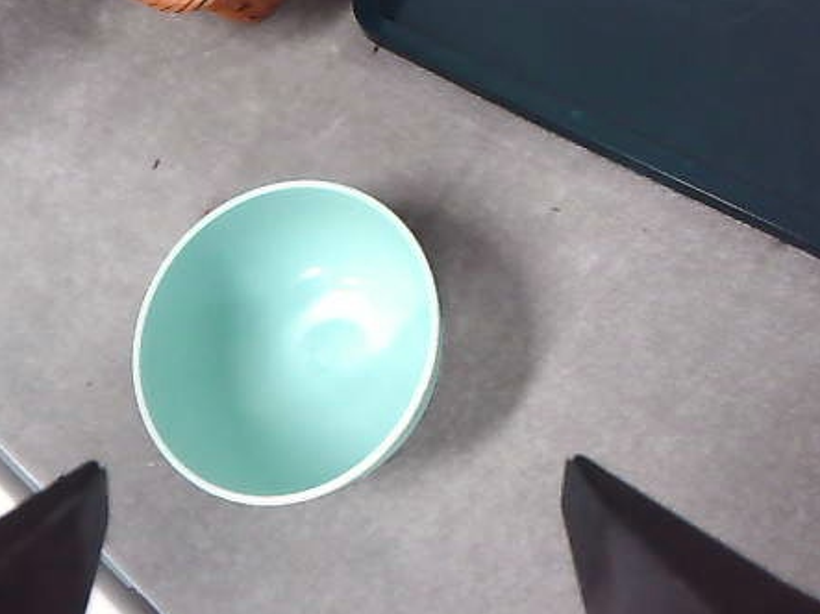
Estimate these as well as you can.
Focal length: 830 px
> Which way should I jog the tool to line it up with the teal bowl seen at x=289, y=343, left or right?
left
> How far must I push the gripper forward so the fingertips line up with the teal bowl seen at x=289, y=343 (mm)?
about 220 mm
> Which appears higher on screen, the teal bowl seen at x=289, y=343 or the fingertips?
the teal bowl seen at x=289, y=343
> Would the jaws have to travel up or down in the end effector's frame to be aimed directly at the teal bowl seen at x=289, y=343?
down
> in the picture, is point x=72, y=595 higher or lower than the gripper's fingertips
lower
